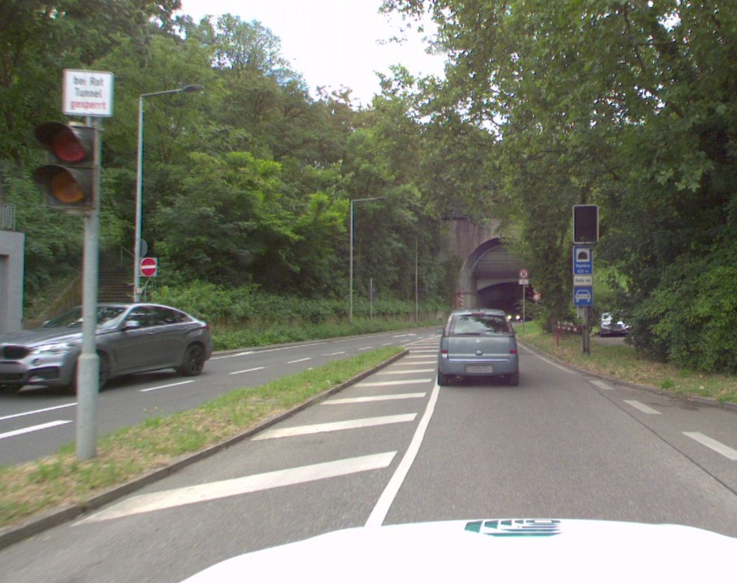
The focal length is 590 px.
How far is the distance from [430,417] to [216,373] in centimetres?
841

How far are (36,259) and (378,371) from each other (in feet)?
52.9

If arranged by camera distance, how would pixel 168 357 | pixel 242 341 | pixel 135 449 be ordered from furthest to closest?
pixel 242 341, pixel 168 357, pixel 135 449

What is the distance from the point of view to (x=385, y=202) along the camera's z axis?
42889 millimetres

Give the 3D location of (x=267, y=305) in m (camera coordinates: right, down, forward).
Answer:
(-4.28, 0.67, 28.87)

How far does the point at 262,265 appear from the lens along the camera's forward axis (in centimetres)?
3192

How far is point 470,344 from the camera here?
1113 centimetres

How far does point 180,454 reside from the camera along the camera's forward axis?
661 cm

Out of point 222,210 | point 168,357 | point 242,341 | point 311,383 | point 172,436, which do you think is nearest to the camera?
point 172,436

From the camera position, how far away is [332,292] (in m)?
39.5

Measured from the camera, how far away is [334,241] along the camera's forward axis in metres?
36.2

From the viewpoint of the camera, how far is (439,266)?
201 feet

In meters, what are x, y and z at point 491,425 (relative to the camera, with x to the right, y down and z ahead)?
(1.65, 1.74, 7.60)

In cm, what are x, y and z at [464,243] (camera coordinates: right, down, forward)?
(1230, -585, 7255)

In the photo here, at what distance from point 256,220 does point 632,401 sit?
24.4m

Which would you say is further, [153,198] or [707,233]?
[153,198]

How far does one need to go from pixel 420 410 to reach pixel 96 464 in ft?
14.5

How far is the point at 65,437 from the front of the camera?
8.34 metres

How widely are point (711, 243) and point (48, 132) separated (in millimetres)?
12341

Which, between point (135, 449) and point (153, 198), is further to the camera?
point (153, 198)

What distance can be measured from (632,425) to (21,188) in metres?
23.0

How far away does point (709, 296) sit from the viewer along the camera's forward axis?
11.0 metres

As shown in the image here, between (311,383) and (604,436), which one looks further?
(311,383)
